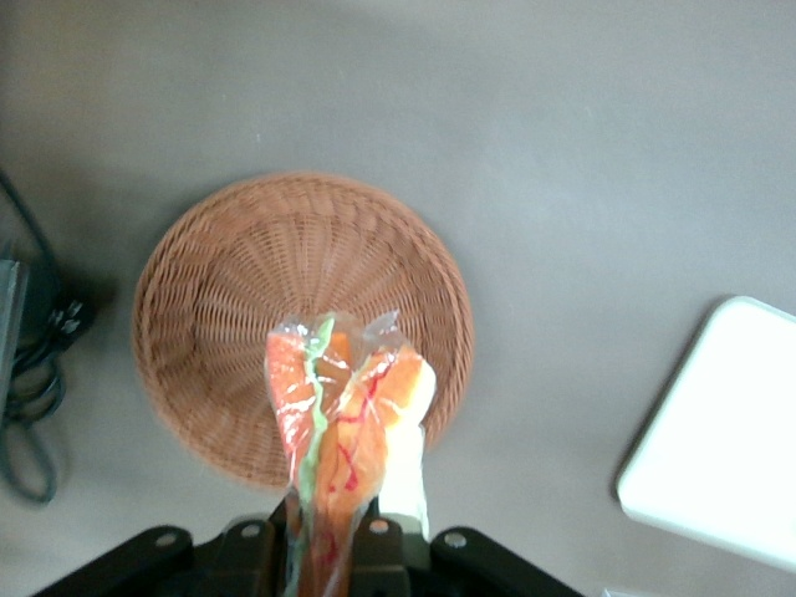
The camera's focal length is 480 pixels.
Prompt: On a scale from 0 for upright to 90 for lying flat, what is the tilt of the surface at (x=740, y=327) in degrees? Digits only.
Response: 89

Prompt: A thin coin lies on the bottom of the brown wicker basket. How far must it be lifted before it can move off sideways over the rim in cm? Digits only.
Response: 4.0

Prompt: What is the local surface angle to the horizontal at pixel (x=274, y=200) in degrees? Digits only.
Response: 54

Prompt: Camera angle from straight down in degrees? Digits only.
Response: 15

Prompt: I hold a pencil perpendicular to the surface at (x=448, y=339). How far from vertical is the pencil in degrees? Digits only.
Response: 59

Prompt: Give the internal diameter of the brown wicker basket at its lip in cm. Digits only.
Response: 26.7

